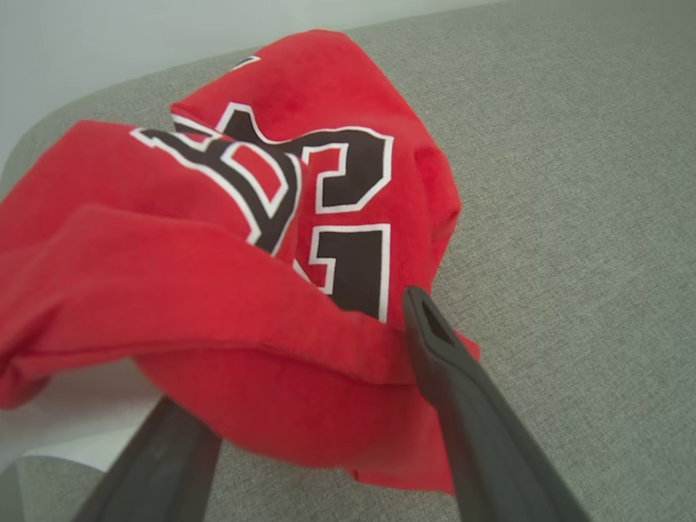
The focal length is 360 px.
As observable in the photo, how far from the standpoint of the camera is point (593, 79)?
0.814ft

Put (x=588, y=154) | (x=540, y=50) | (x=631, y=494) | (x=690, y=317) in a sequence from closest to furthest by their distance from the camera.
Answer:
(x=631, y=494) → (x=690, y=317) → (x=588, y=154) → (x=540, y=50)

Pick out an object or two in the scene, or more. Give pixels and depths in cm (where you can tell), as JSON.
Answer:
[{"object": "seat", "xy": [608, 218], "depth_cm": 19.4}, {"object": "jersey", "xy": [333, 173]}]

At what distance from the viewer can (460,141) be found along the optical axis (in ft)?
0.678

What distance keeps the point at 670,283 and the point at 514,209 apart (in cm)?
8.8

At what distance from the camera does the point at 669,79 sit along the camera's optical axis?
25.7 centimetres

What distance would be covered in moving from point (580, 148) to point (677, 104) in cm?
10.7

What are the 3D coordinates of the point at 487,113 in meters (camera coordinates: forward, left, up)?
(0.219, -0.086, 0.091)

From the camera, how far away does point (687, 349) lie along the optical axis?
6.51 inches

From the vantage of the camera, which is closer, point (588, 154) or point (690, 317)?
point (690, 317)

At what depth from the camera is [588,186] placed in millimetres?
202

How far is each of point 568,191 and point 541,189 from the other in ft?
0.055

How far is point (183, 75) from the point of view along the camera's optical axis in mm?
218

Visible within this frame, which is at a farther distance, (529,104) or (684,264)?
(529,104)

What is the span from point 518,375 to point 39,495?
8.11 inches

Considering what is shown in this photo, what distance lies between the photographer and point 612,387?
15.4 centimetres

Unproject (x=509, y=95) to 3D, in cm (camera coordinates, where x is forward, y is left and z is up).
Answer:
(22.8, -10.4, 10.7)

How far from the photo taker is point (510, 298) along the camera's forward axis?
0.551ft
